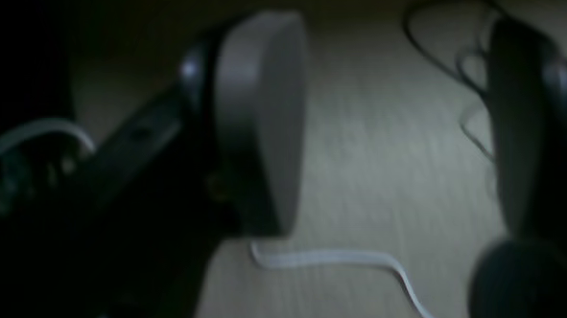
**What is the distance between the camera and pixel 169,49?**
Depth: 82.8 centimetres.

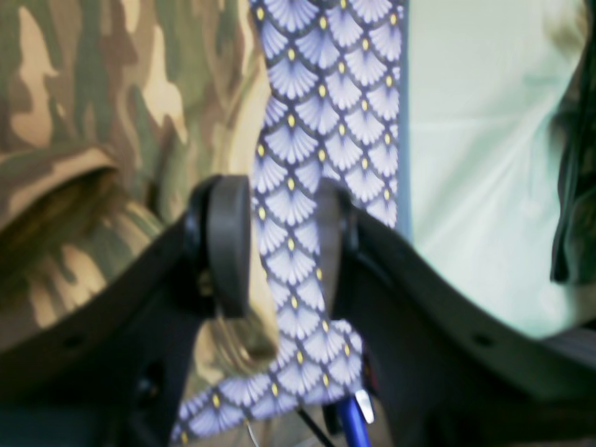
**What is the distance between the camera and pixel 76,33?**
Depth: 16.1 centimetres.

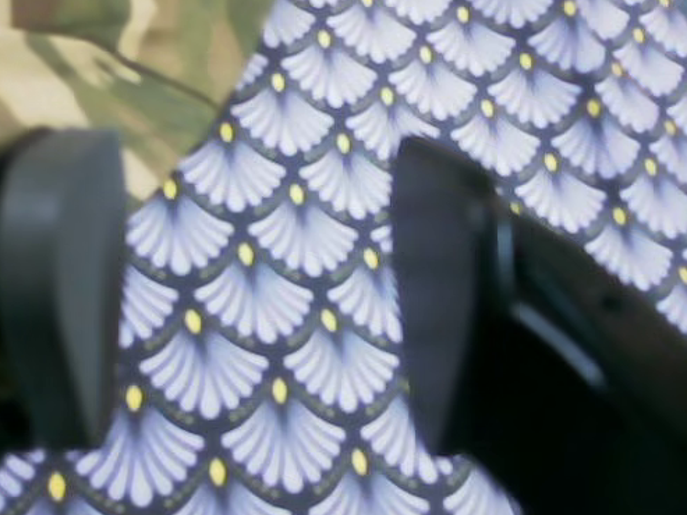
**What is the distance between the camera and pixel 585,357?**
Depth: 7.6 centimetres.

